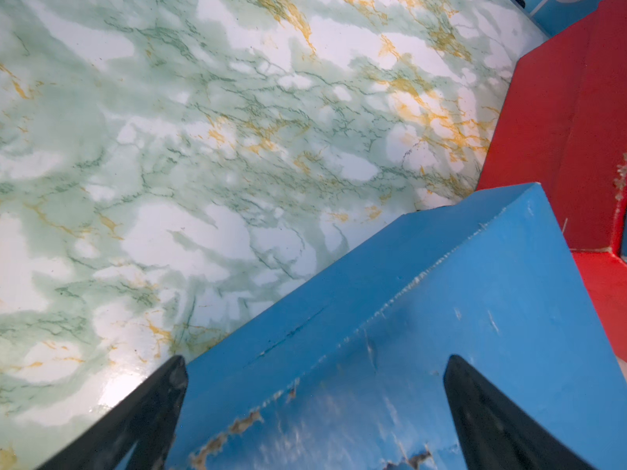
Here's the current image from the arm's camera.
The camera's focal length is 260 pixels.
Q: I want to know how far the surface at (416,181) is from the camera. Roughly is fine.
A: 0.26m.
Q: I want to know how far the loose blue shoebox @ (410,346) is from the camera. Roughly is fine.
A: 0.12m.
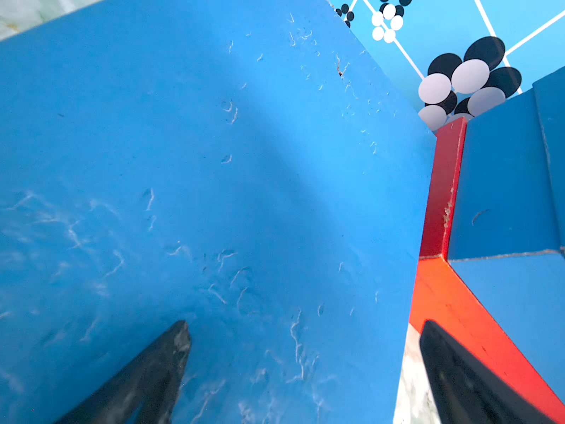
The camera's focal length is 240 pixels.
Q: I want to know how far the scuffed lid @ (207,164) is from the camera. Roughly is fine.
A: 0.14m.
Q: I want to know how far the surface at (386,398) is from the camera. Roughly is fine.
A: 0.15m.
